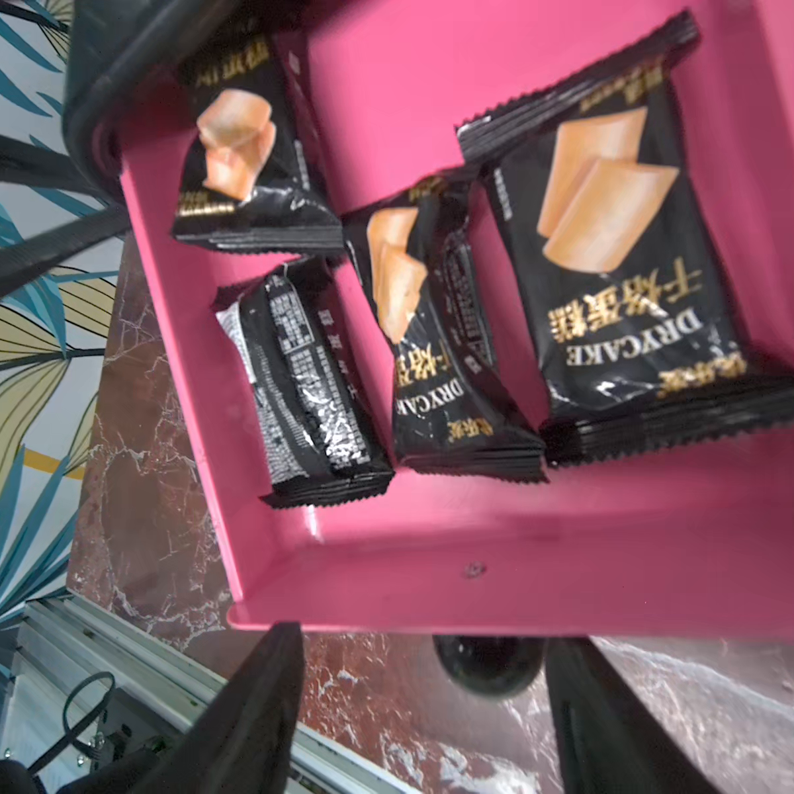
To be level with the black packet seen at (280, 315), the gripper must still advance 3 inches.
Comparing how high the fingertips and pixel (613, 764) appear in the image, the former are higher.
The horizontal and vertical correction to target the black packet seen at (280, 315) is 2 inches left and 2 inches up.
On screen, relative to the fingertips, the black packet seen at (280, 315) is higher.
